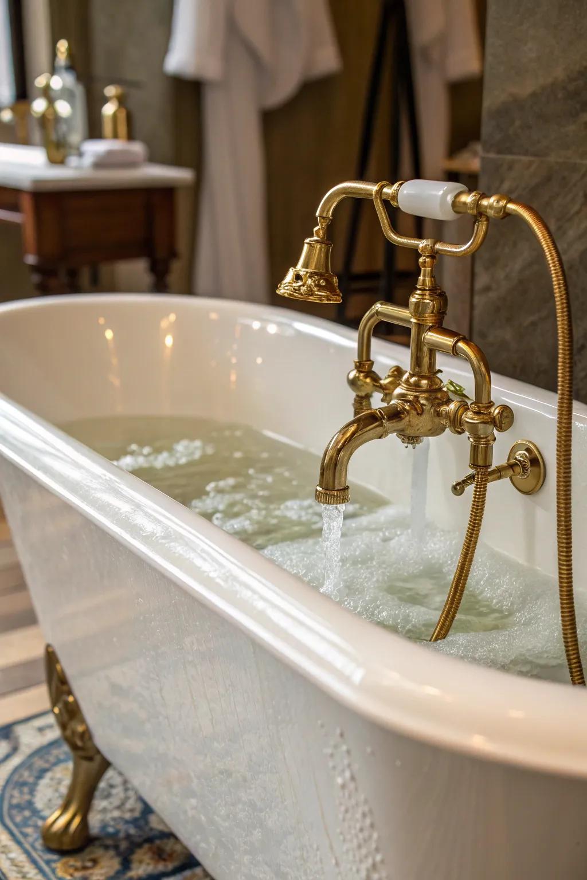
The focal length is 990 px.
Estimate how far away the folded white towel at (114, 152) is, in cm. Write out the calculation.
Edges: (80, 153), (148, 153)
Real size ≈ 18.4 cm
Size in the image = 148 - 80 = 68 px
Depth = focal length · real size / size in the image = 990 · 18.4 / 68 = 267.9 cm
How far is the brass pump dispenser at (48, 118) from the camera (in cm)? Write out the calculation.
Edges: (36, 77), (65, 162)
Real size ≈ 24.9 cm
Size in the image = √((65 - 36)² + (162 - 77)²) = 90 px
Depth = focal length · real size / size in the image = 990 · 24.9 / 90 = 273.9 cm
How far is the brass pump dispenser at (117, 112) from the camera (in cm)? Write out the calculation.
Edges: (114, 84), (116, 139)
Real size ≈ 15.8 cm
Size in the image = √((116 - 114)² + (139 - 84)²) = 55 px
Depth = focal length · real size / size in the image = 990 · 15.8 / 55 = 284.4 cm
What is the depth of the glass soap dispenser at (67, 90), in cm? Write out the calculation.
Edges: (56, 42), (81, 143)
Real size ≈ 28.9 cm
Size in the image = √((81 - 56)² + (143 - 42)²) = 104 px
Depth = focal length · real size / size in the image = 990 · 28.9 / 104 = 275.1 cm
